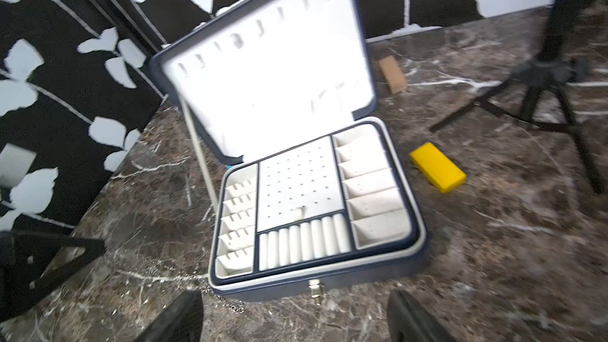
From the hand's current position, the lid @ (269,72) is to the left.
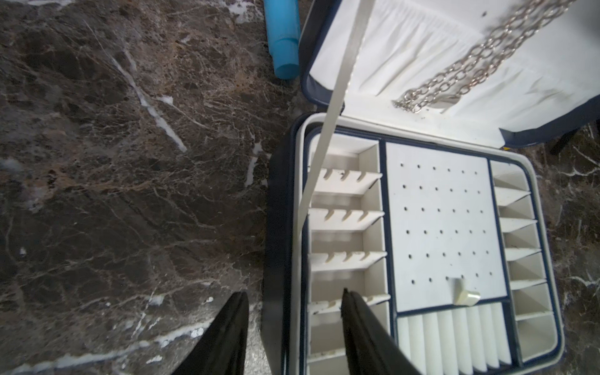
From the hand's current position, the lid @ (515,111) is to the right.
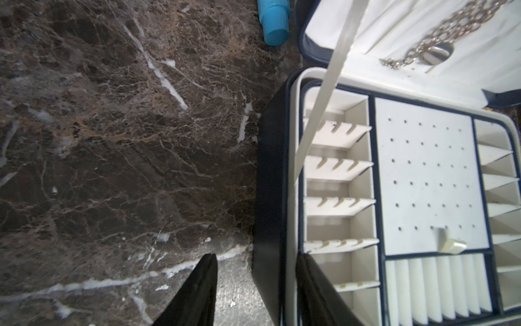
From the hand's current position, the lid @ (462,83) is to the right.
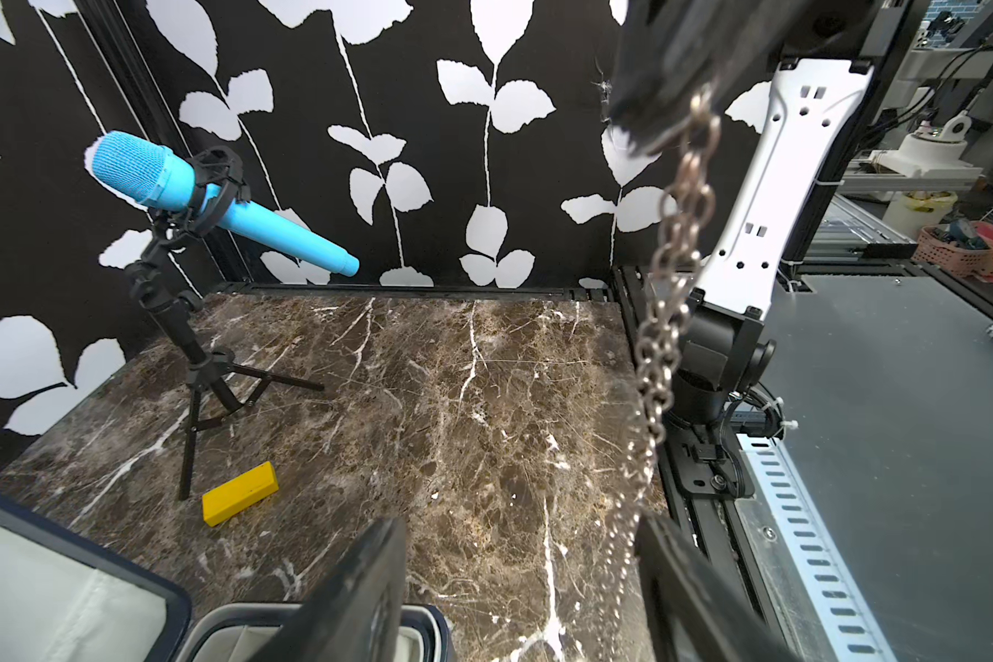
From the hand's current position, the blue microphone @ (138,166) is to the left.
